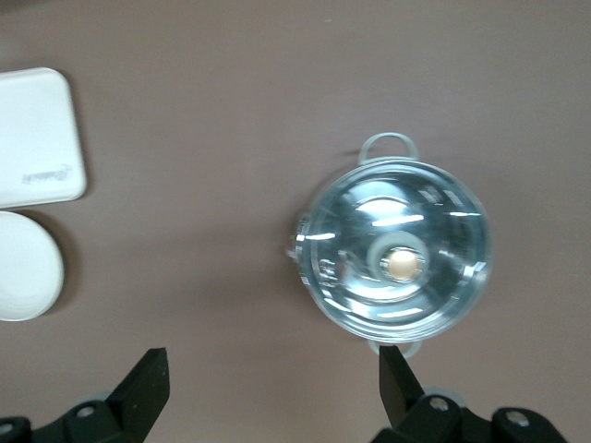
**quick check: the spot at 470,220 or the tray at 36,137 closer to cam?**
the spot at 470,220

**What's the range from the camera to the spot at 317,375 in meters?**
~0.634 metres

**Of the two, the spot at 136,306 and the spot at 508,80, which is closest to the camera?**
the spot at 508,80

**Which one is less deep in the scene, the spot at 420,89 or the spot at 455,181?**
the spot at 455,181

